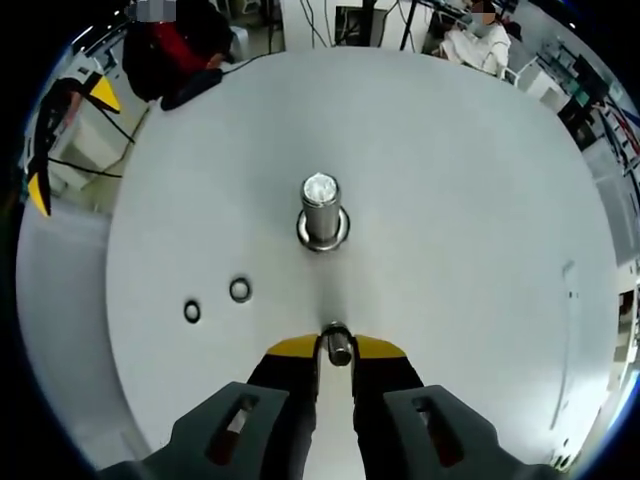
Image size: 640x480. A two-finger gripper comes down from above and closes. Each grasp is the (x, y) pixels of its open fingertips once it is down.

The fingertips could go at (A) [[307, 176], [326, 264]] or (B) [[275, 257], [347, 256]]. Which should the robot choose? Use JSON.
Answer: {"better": "A", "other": "slips"}

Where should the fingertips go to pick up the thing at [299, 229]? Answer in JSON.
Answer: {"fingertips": [[287, 220], [356, 215]]}

